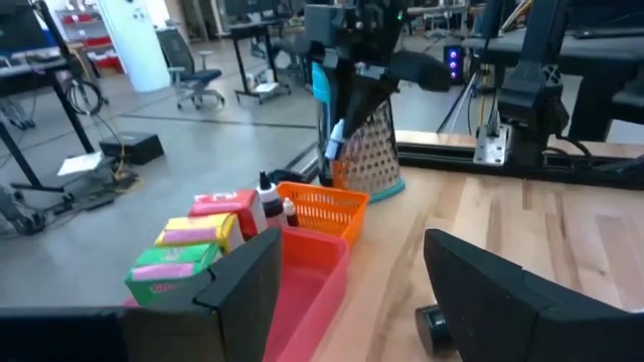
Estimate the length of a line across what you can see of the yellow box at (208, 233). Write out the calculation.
Actual size ≈ 7.7 cm
Endpoints: (160, 233), (240, 233)
Size in the image = 240 - 160 = 80 px
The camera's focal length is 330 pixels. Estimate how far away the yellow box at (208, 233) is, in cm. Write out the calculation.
Depth = focal length · actual size / size in the image = 330 · 7.7 / 80 = 31.8 cm
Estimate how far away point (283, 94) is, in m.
4.471
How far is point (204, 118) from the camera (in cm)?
398.3
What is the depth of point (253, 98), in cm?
446.8
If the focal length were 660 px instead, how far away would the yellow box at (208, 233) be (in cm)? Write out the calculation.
Depth = focal length · actual size / size in the image = 660 · 7.7 / 80 = 63.5 cm
